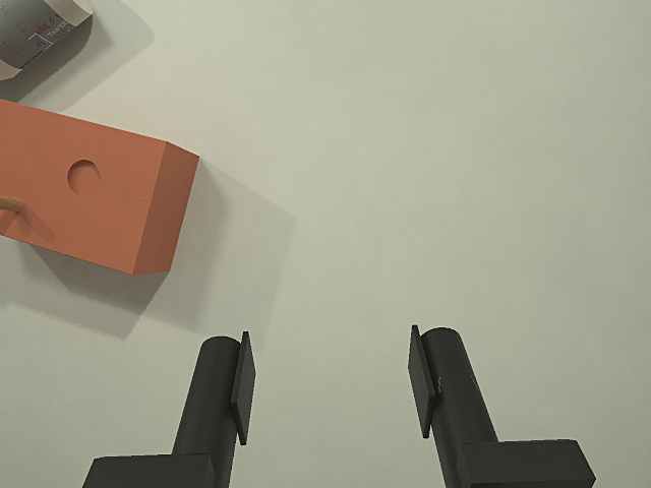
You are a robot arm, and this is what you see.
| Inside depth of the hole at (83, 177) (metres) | 0.004 m |
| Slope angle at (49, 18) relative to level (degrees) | 64° |
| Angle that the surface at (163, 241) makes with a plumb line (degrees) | 0° |
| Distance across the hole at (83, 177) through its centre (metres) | 0.024 m |
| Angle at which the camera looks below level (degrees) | 81° |
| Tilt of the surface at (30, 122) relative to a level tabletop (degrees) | 0° |
